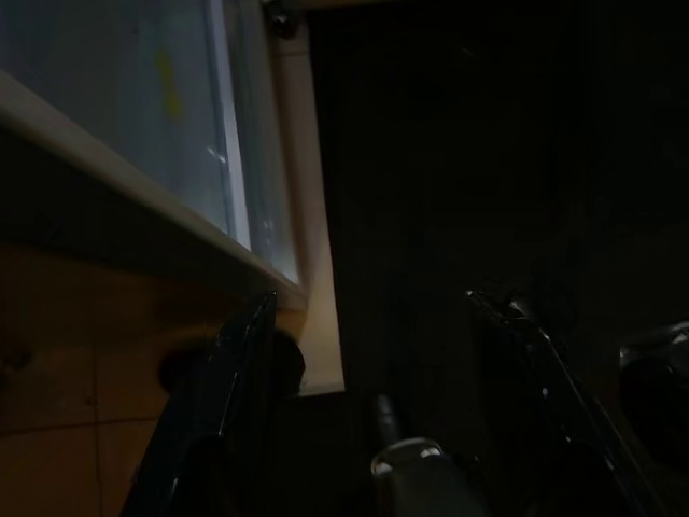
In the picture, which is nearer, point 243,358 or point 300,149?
point 243,358

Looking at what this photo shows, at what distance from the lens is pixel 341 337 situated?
596mm

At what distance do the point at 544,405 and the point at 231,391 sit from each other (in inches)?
2.01

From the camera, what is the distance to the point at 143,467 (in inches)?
2.50

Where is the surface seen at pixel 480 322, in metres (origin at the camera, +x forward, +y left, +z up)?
(0.099, -0.030, -0.015)

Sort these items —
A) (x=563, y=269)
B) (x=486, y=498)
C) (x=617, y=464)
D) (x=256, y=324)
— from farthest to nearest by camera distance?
(x=563, y=269)
(x=486, y=498)
(x=256, y=324)
(x=617, y=464)

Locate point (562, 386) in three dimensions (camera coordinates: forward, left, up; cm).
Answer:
(7.2, -3.5, -2.2)

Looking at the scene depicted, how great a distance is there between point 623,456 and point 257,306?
0.072 meters

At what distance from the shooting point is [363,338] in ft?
1.950

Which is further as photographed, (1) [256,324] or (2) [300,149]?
(2) [300,149]

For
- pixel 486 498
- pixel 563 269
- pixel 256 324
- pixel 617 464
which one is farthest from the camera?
pixel 563 269

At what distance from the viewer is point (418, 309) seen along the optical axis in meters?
0.593

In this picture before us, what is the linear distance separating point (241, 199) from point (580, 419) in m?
0.337

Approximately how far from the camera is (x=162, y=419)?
0.070m

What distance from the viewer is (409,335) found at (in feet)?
1.937

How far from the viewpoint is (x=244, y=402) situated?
74mm

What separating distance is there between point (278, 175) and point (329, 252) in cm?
12.5

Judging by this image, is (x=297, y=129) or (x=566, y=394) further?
(x=297, y=129)

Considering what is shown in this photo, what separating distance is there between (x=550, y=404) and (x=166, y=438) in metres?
0.060

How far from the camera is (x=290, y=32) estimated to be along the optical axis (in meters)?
0.636

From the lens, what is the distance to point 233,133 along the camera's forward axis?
0.377 meters

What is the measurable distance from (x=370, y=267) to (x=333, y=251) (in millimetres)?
56

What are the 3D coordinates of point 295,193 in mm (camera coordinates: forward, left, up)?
(607, 74, 88)
